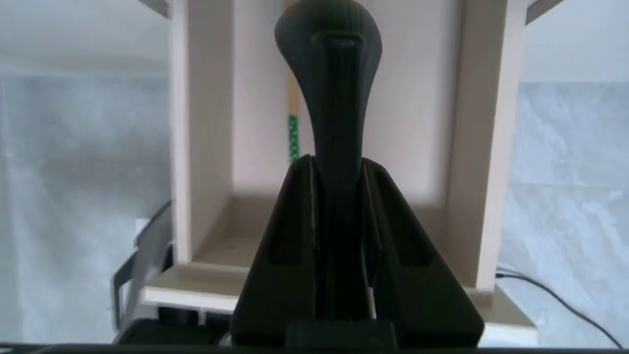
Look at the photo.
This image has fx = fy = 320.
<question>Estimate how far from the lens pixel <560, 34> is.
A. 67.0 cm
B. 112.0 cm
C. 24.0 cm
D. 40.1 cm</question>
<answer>D. 40.1 cm</answer>
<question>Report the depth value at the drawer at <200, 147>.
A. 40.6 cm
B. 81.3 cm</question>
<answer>A. 40.6 cm</answer>
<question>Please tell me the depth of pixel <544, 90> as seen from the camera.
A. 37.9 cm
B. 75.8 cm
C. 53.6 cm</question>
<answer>B. 75.8 cm</answer>
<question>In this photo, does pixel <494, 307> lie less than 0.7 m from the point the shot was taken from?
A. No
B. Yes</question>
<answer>B. Yes</answer>
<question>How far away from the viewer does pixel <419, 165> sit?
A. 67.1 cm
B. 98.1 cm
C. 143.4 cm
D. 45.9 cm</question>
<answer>D. 45.9 cm</answer>
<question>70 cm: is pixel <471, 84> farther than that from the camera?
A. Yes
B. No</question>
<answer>B. No</answer>
